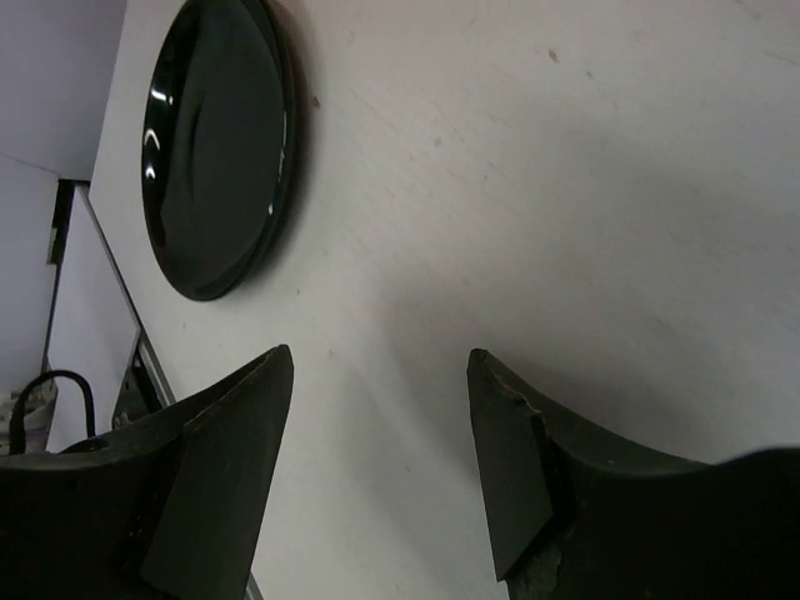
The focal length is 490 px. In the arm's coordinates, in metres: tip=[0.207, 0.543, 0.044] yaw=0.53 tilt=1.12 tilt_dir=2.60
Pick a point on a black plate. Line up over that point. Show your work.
Black plate: pixel (218, 143)
Where the gripper would land: (425, 358)
Error right in the image ≈ -0.127 m
Error up in the image ≈ 0.101 m
Image right, in the arm's axes = (cos(yaw), sin(yaw)) = (cos(0.53), sin(0.53)) = (0.863, 0.506)
Image up, in the arm's axes = (-sin(yaw), cos(yaw)) = (-0.506, 0.863)
Move = error right × image right + error up × image up = -0.127 × (0.863, 0.506) + 0.101 × (-0.506, 0.863) = (-0.161, 0.023) m
Goal = tip + move = (0.207, 0.543) + (-0.161, 0.023) = (0.046, 0.566) m
Length of the move = √((-0.161)² + 0.023²) = 0.163 m
Lined up already (within 0.02 m)? 0.163 ≥ 0.02, so no
